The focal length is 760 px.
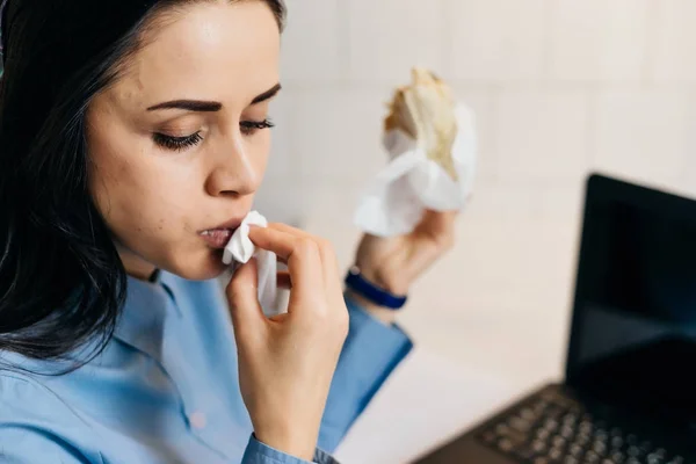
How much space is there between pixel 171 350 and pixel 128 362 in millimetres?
64

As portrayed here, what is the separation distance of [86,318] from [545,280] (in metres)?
0.72

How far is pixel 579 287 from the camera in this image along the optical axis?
0.85m

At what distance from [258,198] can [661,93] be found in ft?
1.97

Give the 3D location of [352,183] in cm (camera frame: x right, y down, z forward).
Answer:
(1, -8, 120)

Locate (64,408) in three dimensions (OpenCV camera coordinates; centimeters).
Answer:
(-21, 13, 56)

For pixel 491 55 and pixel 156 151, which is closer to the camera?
pixel 156 151

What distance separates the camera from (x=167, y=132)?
0.52m

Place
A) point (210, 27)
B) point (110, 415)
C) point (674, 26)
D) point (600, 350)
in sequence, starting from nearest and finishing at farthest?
1. point (210, 27)
2. point (110, 415)
3. point (600, 350)
4. point (674, 26)

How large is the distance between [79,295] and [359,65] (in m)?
0.63

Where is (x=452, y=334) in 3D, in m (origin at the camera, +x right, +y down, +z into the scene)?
(0.14, 0.14, 1.04)

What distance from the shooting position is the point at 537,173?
1.17 meters

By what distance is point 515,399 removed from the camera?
2.84 ft

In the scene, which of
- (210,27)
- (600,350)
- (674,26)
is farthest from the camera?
(674,26)

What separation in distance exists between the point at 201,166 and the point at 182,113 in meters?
0.05

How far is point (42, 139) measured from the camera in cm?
53

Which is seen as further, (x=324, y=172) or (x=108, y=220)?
(x=324, y=172)

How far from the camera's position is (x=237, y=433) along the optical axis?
0.74 m

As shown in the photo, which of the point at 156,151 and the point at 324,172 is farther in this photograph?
the point at 324,172

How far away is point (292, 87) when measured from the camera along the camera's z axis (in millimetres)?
1118

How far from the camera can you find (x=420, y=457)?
0.74m

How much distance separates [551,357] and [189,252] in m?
0.58

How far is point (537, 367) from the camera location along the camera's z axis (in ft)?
3.15
